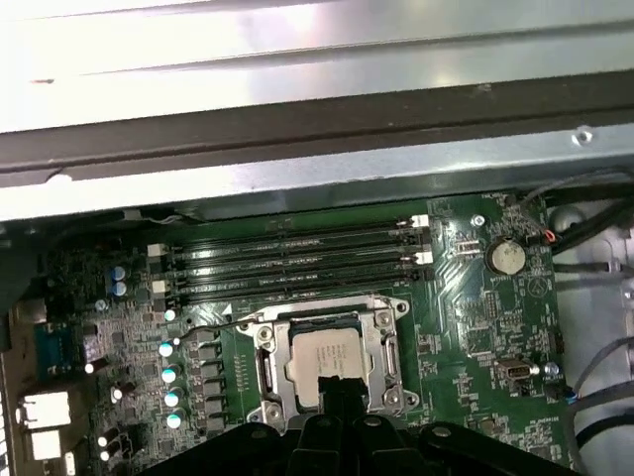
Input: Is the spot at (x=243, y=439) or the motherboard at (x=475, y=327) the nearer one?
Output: It's the spot at (x=243, y=439).
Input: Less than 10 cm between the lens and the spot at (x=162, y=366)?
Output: no
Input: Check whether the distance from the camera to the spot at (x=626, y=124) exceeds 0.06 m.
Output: yes
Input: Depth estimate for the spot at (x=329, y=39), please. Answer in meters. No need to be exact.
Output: Its depth is about 0.26 m.
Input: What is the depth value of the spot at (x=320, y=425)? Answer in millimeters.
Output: I'd say 109 mm.
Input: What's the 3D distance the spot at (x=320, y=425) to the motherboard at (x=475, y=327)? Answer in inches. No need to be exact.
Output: Around 6 in.
